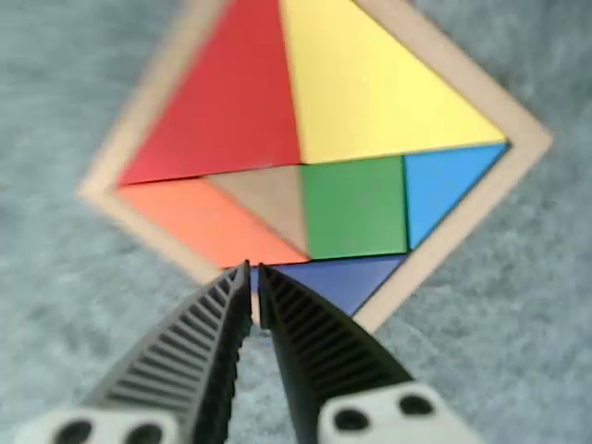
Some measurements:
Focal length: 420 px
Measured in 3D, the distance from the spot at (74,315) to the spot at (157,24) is 12.4 cm.
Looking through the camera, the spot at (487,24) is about 14.0 cm away.
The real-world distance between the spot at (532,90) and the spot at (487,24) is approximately 2.8 cm.
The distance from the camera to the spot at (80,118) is 15.6 cm.
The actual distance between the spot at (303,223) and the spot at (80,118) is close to 9.1 cm.
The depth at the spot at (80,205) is 16.6 cm.
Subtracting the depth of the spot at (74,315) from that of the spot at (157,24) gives -3.7 cm.
